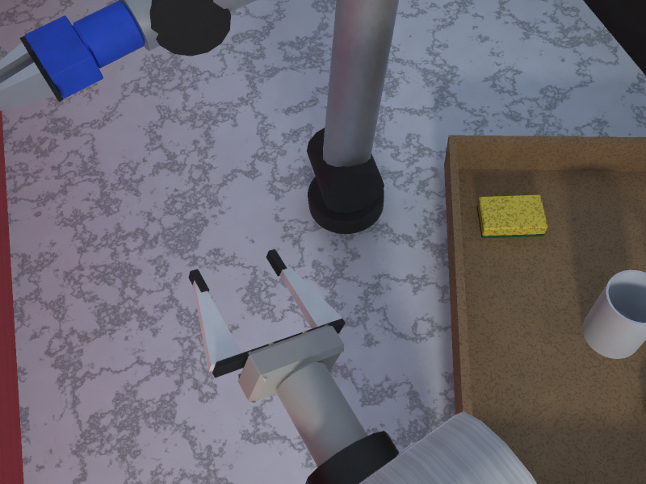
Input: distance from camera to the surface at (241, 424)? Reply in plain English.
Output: The camera sees the surface at (241, 424) at a depth of 92.0 cm.
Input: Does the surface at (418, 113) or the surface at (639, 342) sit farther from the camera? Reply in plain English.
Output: Seen from the camera, of the surface at (418, 113) and the surface at (639, 342) the further one is the surface at (418, 113).
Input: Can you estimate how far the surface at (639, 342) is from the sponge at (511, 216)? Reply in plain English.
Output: Measured point to point, the sponge at (511, 216) and the surface at (639, 342) are 26.5 cm apart.
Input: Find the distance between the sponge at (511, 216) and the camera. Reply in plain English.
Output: Looking through the camera, the sponge at (511, 216) is about 104.5 cm away.
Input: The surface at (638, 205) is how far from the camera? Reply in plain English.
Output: The depth of the surface at (638, 205) is 107.6 cm.
